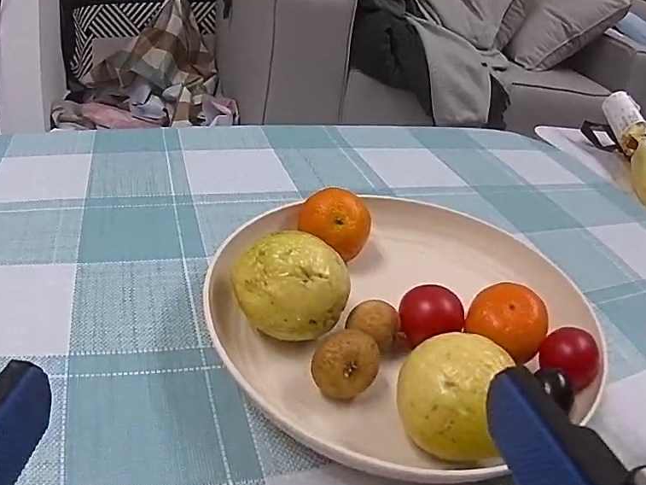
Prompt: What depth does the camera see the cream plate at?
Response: 31.2cm

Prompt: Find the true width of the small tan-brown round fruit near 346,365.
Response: 2.9cm

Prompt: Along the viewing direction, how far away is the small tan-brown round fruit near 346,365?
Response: 19.9cm

